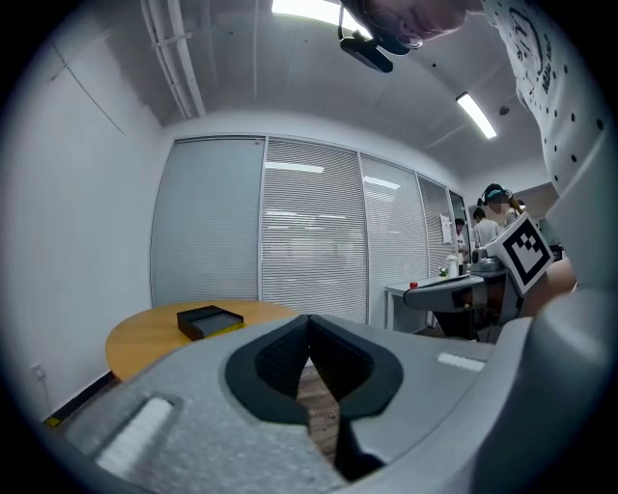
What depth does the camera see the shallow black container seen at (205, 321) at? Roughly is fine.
52 cm
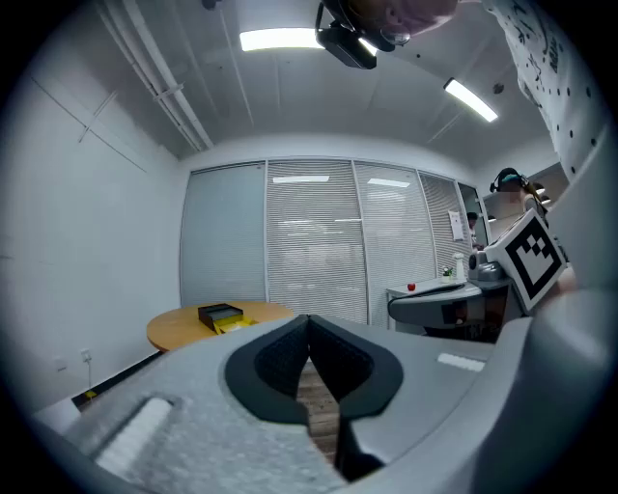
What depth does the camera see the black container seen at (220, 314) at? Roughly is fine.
78 cm
